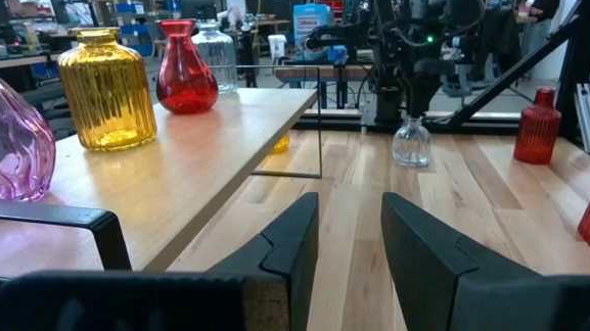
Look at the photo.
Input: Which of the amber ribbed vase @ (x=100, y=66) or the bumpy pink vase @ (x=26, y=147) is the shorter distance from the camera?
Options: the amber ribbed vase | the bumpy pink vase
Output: the bumpy pink vase
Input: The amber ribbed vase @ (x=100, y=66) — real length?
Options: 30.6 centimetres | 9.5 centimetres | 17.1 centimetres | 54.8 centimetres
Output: 9.5 centimetres
